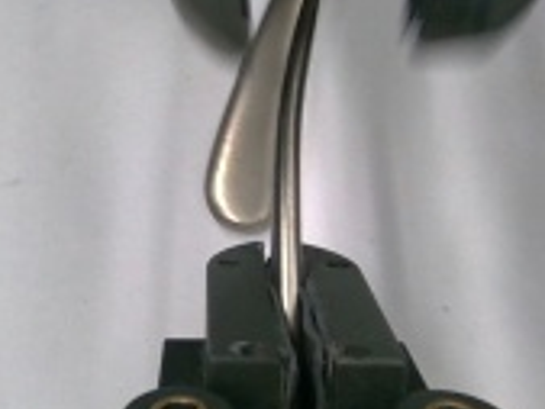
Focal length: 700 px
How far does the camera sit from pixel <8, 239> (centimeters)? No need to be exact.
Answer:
~16cm.
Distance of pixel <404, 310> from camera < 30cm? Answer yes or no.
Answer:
Yes.
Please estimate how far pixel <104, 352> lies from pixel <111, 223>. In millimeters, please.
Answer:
~32mm.
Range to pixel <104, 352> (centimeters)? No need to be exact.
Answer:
~15cm.
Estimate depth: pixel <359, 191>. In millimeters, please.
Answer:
~169mm.
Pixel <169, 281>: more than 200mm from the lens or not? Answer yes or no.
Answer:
No.
